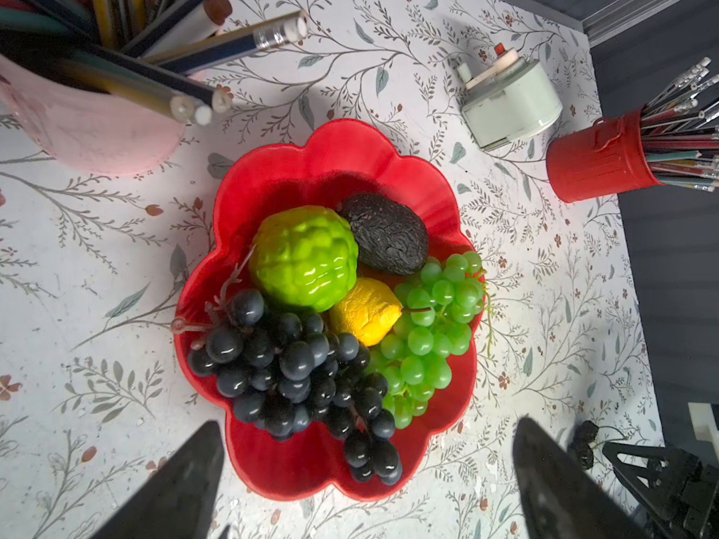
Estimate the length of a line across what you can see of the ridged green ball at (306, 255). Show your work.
Real size ≈ 6.9 cm
Opposite edges: (253, 244), (357, 267)
Apparent size = sqrt((357 - 253)^2 + (267 - 244)^2) = 107 px
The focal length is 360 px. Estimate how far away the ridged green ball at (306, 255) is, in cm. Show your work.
Depth = focal length * real size / apparent size = 360 * 6.9 / 107 = 23.2 cm
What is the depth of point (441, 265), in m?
0.32
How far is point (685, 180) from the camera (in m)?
0.41
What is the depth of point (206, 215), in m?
0.26
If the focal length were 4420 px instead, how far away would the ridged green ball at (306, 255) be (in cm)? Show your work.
Depth = focal length * real size / apparent size = 4420 * 6.9 / 107 = 285.0 cm
